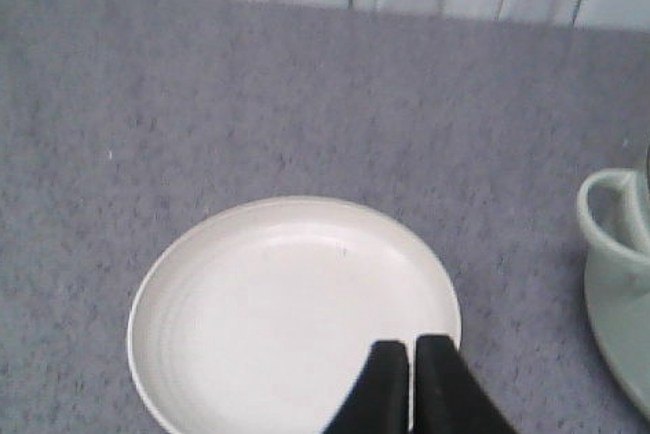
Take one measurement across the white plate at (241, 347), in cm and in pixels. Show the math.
Real size ≈ 19.6 cm
Edge pixels: (152, 414), (404, 227)
Apparent size = √((404 − 152)² + (414 − 227)²) = 314 px
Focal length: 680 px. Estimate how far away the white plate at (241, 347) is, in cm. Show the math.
Distance from the camera = focal length × real size / apparent size = 680 × 19.6 / 314 = 42.4 cm
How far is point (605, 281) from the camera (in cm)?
40.9
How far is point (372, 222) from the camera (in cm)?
47.9
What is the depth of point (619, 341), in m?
0.400
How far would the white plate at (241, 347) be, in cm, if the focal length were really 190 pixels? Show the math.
Distance from the camera = focal length × real size / apparent size = 190 × 19.6 / 314 = 11.9 cm
